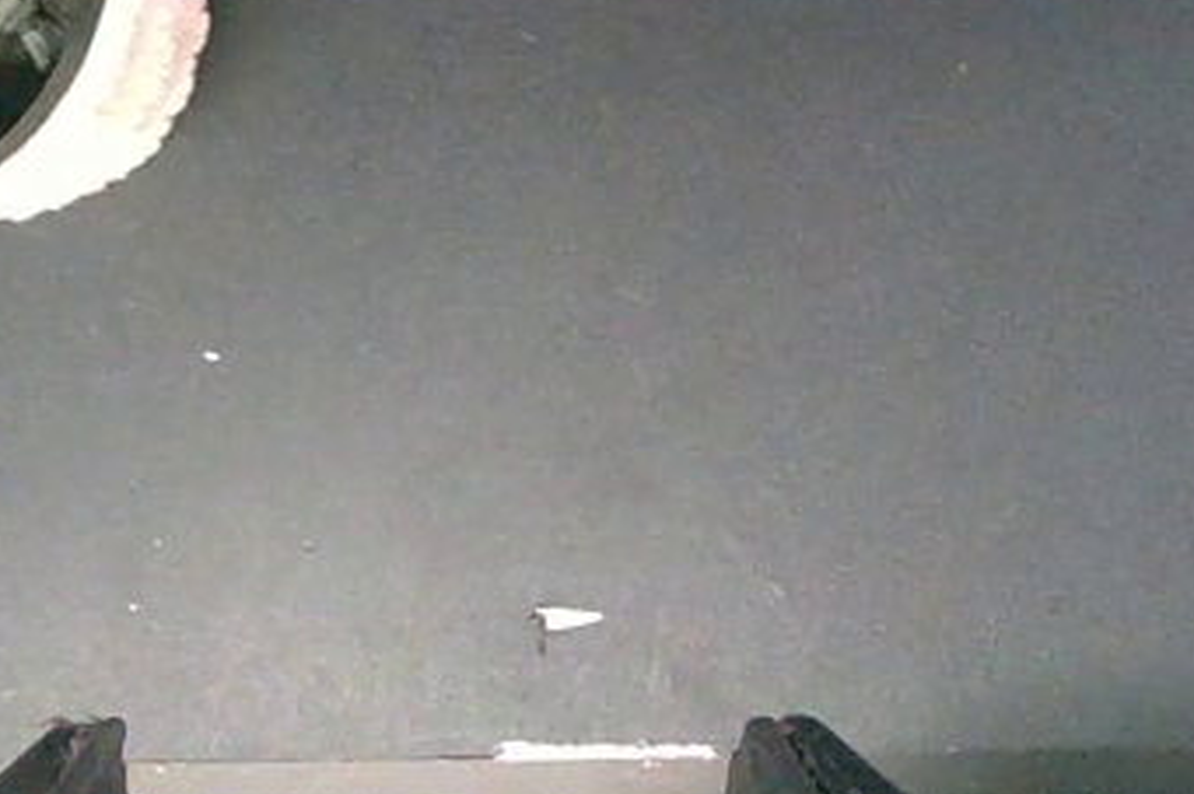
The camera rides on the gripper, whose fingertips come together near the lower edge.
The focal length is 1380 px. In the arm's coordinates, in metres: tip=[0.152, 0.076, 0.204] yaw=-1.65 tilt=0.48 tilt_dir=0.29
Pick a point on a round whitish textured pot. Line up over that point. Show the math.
Round whitish textured pot: pixel (71, 138)
Where the gripper would land: (604, 464)
Offset right in the picture ≈ -0.092 m
Offset up in the picture ≈ 0.065 m
Picture right, in the arm's axes = (cos(yaw), sin(yaw)) = (cos(-1.65), sin(-1.65)) = (-0.079, -0.997)
Picture up, in the arm's axes = (-sin(yaw), cos(yaw)) = (0.997, -0.079)
Move = offset right · picture right + offset up · picture up = -0.092 · (-0.079, -0.997) + 0.065 · (0.997, -0.079) = (0.072, 0.087) m
Goal = tip + move = (0.152, 0.076) + (0.072, 0.087) = (0.224, 0.163) m
Distance to move = √(0.072² + 0.087²) = 0.113 m
Lined up before moving (within 0.02 m)? 0.113 ≥ 0.02, so no
